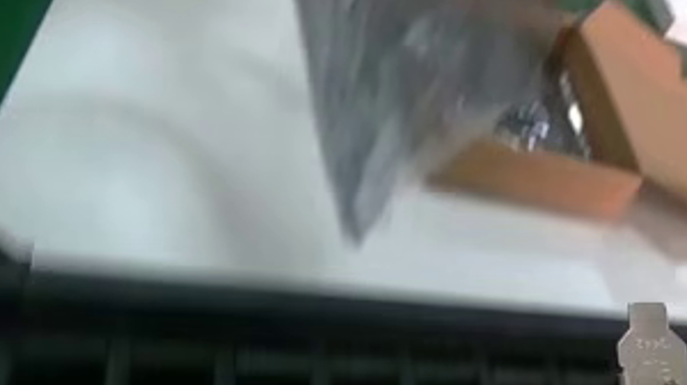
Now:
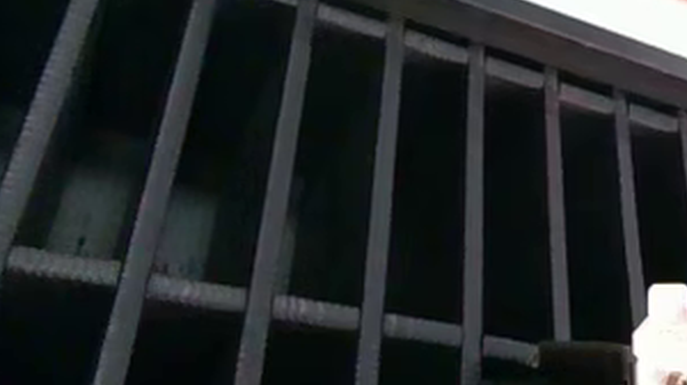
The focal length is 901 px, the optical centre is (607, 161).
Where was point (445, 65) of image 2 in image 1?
[373, 380]
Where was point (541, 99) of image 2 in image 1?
out of view
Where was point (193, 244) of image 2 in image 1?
out of view
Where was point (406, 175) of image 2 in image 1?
out of view
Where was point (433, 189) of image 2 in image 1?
out of view
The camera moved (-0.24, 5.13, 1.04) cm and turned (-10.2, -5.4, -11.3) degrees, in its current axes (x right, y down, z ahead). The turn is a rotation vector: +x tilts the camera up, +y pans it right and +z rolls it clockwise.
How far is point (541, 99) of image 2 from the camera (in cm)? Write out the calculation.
In image 1: out of view, so can't triangulate
Depth ≈ 43.0 cm
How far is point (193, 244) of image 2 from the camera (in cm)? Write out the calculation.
In image 1: out of view, so can't triangulate
Depth ≈ 42.3 cm
